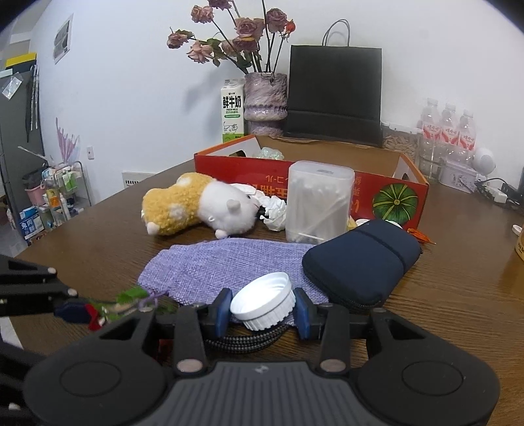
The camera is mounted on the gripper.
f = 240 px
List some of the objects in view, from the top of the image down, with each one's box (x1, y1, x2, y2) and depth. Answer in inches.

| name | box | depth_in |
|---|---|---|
| black paper bag | [284, 39, 383, 146] | 21.0 |
| flower vase | [244, 73, 288, 137] | 23.9 |
| milk carton | [221, 79, 245, 143] | 25.8 |
| clear plastic bottle | [419, 98, 449, 180] | 19.3 |
| clear plastic bottle | [440, 103, 459, 145] | 19.1 |
| clear plastic container | [383, 123, 422, 163] | 20.2 |
| red cardboard box | [194, 135, 429, 229] | 10.2 |
| clear plastic container | [286, 161, 355, 244] | 8.8 |
| yellow and white plush toy | [142, 173, 260, 239] | 10.8 |
| crumpled white tissue | [231, 183, 287, 231] | 10.4 |

